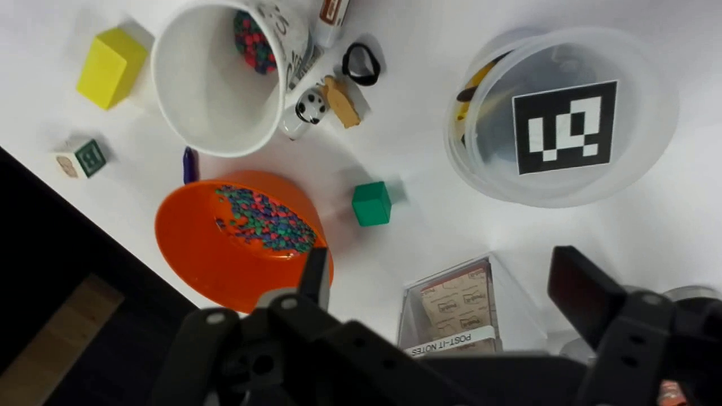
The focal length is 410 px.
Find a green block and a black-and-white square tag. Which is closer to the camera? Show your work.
Green block: pixel (372, 201), depth ≈ 38.2 cm
Black-and-white square tag: pixel (562, 116), depth ≈ 26.2 cm
Compare the depths: 26.2 < 38.2
Closer: black-and-white square tag
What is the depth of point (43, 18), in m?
0.368
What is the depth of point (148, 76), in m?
0.381
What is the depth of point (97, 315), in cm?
179.1
